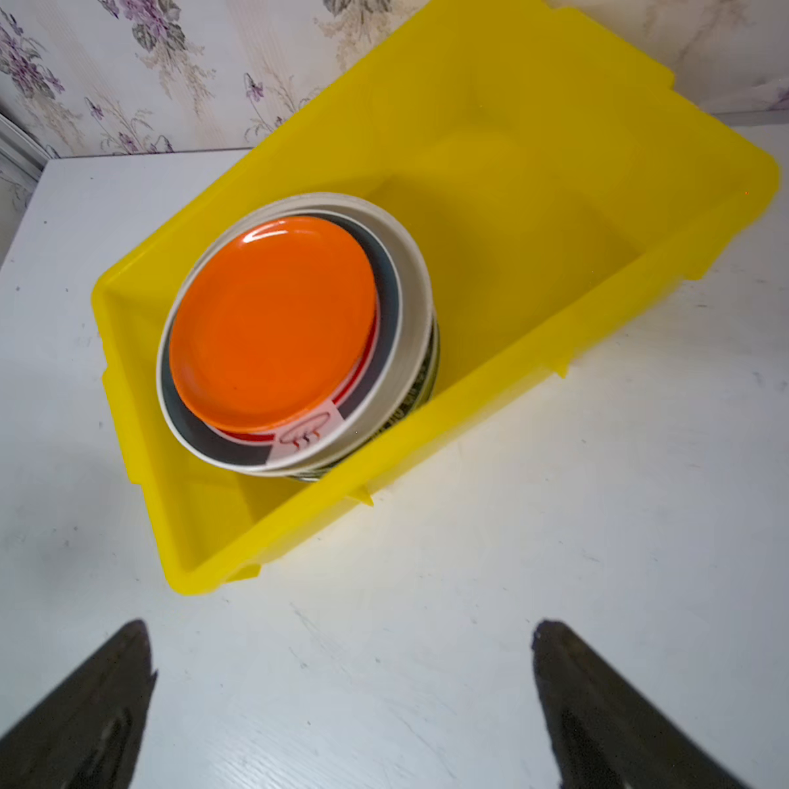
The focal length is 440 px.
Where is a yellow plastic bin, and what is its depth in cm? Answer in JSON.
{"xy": [569, 190], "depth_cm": 33.1}
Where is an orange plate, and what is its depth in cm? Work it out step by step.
Pixel: (275, 313)
Endpoints: (198, 416), (347, 232)
Size in pixels = √((347 - 198)² + (416 - 232)²) = 237 px
True size ≈ 15.0 cm
Distance = focal length × true size / size in pixels = 440 × 15.0 / 237 = 27.8 cm
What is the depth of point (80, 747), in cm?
6.9
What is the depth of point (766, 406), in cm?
25.7
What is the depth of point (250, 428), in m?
0.270
